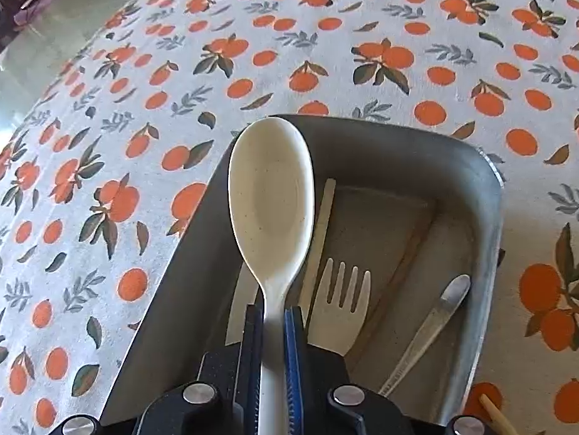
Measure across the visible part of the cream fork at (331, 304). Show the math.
True span ≈ 2.4 cm
Opposite edges: (314, 299), (365, 316)
Apparent span = √((365 − 314)² + (316 − 299)²) = 54 px
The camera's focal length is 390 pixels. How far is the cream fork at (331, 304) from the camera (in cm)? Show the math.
Distance = focal length × true span / apparent span = 390 × 2.4 / 54 = 17.3 cm
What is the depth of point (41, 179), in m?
0.304
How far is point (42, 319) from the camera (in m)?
0.227
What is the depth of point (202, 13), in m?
0.366
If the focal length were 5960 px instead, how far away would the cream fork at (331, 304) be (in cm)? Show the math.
Distance = focal length × true span / apparent span = 5960 × 2.4 / 54 = 264.9 cm
